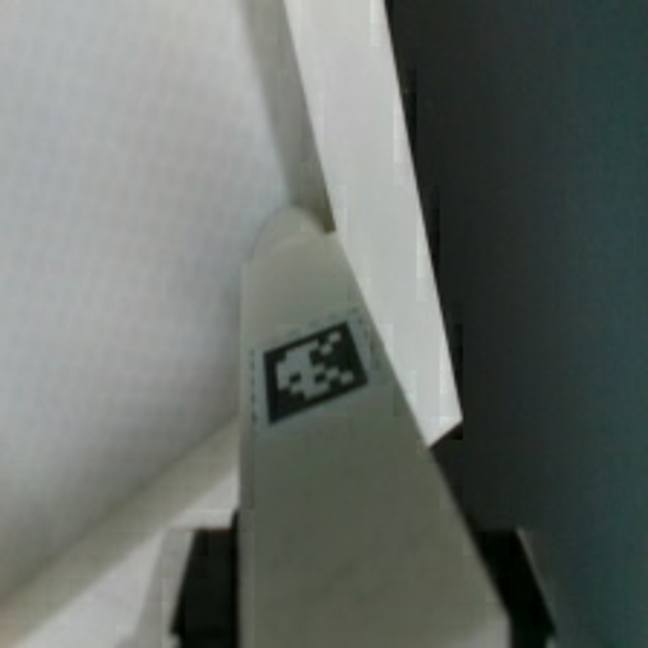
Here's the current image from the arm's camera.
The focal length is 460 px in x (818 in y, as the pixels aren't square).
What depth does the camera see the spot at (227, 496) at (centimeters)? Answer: 17.0 cm
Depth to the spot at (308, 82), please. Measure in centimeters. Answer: 14.0 cm
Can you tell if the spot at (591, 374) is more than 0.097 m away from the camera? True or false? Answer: True
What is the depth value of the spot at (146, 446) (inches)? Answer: 7.5 in
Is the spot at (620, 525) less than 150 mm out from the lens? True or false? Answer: False
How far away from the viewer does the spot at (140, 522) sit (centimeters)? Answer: 18.1 cm
